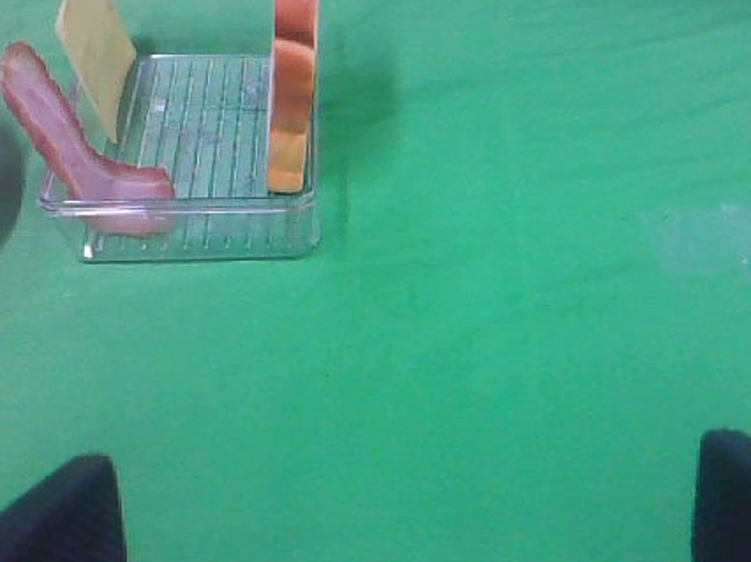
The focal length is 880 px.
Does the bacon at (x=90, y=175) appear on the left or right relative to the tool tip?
Left
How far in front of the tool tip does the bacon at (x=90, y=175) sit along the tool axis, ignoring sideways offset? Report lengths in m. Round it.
0.34 m
